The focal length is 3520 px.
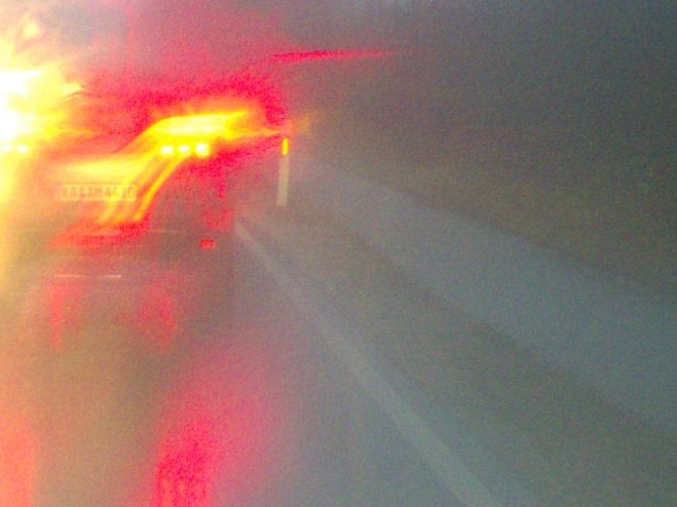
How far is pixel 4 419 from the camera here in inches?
831

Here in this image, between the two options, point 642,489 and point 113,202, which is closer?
point 642,489

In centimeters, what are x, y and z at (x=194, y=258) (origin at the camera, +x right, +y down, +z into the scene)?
(-86, 3, 2108)

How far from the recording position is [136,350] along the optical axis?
79.1ft

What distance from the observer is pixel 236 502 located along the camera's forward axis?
2124 centimetres

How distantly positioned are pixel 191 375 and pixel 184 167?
124 centimetres

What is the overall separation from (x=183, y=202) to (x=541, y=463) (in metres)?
6.62

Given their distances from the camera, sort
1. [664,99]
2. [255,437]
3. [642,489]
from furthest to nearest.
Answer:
[664,99] → [255,437] → [642,489]

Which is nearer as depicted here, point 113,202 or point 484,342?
point 113,202

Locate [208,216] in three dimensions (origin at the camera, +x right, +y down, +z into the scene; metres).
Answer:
(-0.78, -0.22, 21.01)

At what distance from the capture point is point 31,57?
21.0m

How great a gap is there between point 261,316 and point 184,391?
2.12 ft

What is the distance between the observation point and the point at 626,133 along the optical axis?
160ft

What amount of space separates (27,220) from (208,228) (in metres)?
1.10

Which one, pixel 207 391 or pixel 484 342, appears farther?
pixel 484 342

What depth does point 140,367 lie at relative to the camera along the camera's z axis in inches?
835

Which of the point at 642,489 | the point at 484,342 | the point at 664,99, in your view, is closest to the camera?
the point at 642,489

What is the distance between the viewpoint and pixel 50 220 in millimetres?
21108

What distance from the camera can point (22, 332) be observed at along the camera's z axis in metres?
21.1

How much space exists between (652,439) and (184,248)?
5166 mm

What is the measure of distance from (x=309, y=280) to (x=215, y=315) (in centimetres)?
61

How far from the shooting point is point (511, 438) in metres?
15.8

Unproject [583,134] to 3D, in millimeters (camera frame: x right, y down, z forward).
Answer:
(3696, -1788, 53552)
